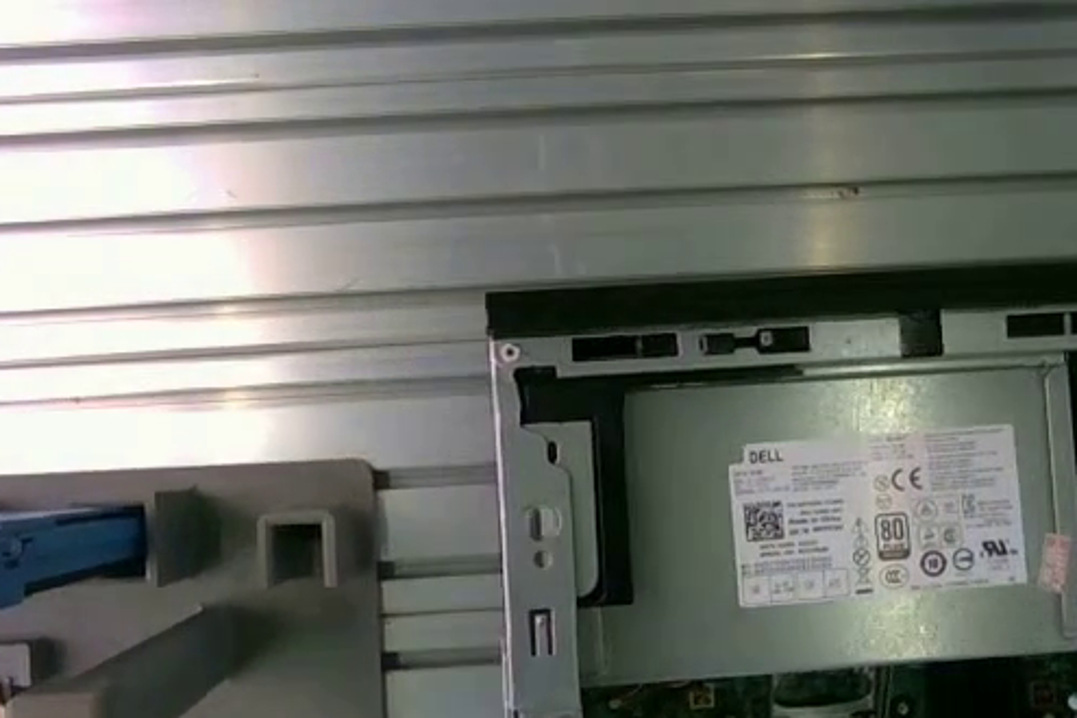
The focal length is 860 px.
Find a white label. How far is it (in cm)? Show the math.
Position in the image: (871, 516)
Edge pixels: (735, 526), (1019, 504)
Span in pixels = √((1019 − 735)² + (526 − 504)²) = 285 px
Physical span ≈ 7.6 cm
Depth = focal length × physical span / span in pixels = 860 × 7.6 / 285 = 22.9 cm
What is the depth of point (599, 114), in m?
0.386
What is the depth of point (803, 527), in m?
0.224
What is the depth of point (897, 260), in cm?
38.7
